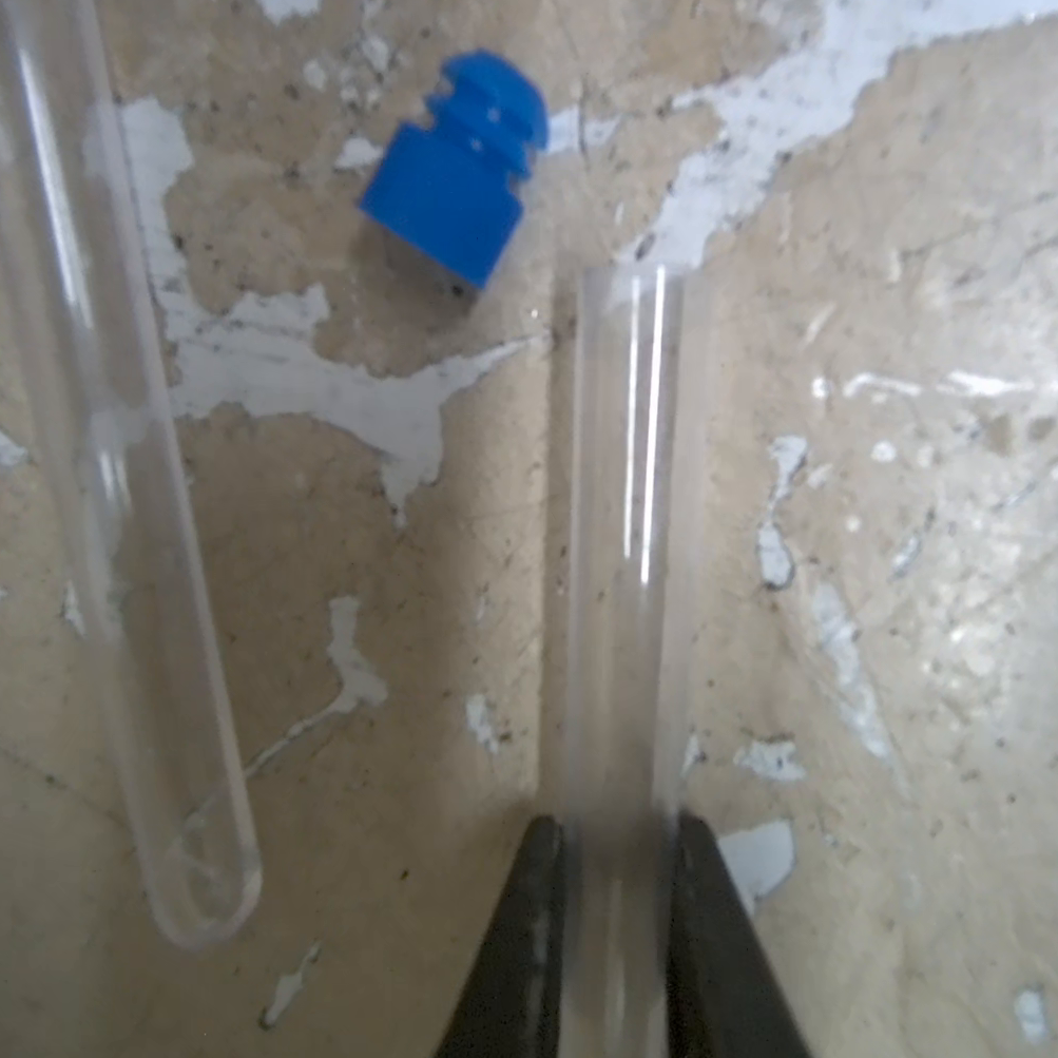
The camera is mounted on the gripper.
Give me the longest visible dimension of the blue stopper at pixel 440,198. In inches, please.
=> 0.9 inches
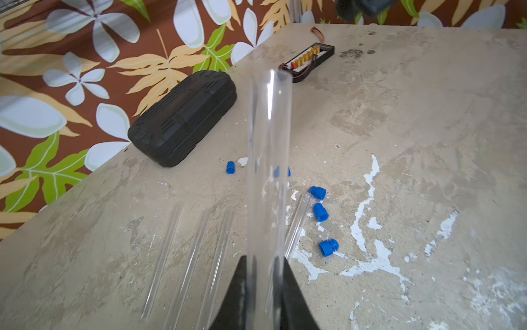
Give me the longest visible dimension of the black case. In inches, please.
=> 9.5 inches
